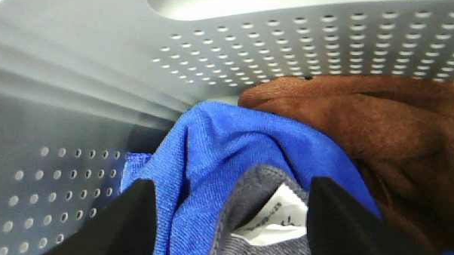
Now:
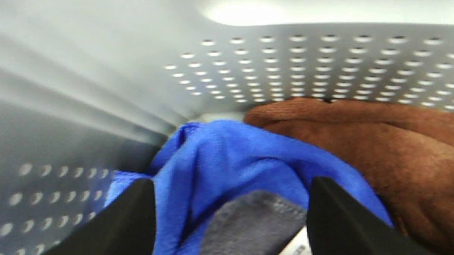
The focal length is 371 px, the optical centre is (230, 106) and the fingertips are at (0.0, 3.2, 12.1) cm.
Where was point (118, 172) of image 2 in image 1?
[129, 153]
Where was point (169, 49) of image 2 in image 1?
[147, 45]
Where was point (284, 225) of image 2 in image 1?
[264, 186]
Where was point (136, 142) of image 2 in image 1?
[144, 128]
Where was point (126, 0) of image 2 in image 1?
[98, 9]
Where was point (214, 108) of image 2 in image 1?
[212, 93]
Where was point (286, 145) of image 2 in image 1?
[265, 120]
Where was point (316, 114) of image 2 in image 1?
[296, 90]
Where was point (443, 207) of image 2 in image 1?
[420, 167]
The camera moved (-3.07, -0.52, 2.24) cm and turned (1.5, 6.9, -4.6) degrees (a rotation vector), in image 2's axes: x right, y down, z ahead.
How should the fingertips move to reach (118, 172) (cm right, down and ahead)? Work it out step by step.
In image 1: (129, 153)
Lens distortion: small
With the camera's turn undone = (129, 153) rotated by (-1.5, -6.9, 4.6) degrees = (75, 155)
Disparity in x = 75 - 118 = -43 px
Pixels from centre = 75 - 230 = -155 px
Depth = (focal length * move right - pixels from centre * move ahead) / disparity = (371 * (-3.07) - (-155) * 2.24) / (-43) = (-1138.97 - (-347.2)) / (-43) = -791.77 / (-43) = 18.4 cm
Right of the camera = (x - centre x) * depth / focal length = (118 - 230) * 18.4 / 371 = -5.6 cm
Down from the camera = (y - centre y) * depth / focal length = (172 - 106) * 18.4 / 371 = 3.3 cm
From the fingertips = (right, down, depth) - fingertips = (-5.6, 3.3, 18.4) - (0.0, 3.2, 12.1) = (-5.6, 0.1, 6.3) cm
Between the fingers? no
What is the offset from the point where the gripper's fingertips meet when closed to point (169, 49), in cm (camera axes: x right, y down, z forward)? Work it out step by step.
In image 1: (147, 45)
Lens distortion: small
With the camera's turn undone = (147, 45) rotated by (-1.5, -6.9, 4.6) degrees = (104, 45)
Disparity in x = 104 - 169 = -65 px
Pixels from centre = 104 - 230 = -126 px
Depth = (focal length * move right - pixels from centre * move ahead) / disparity = (371 * (-3.07) - (-126) * 2.24) / (-65) = (-1138.97 - (-282.24)) / (-65) = -856.73 / (-65) = 13.2 cm
Right of the camera = (x - centre x) * depth / focal length = (169 - 230) * 13.2 / 371 = -2.2 cm
Down from the camera = (y - centre y) * depth / focal length = (49 - 106) * 13.2 / 371 = -2.0 cm
From the fingertips = (right, down, depth) - fingertips = (-2.2, -2.0, 13.2) - (0.0, 3.2, 12.1) = (-2.2, -5.2, 1.1) cm
Between the fingers? no
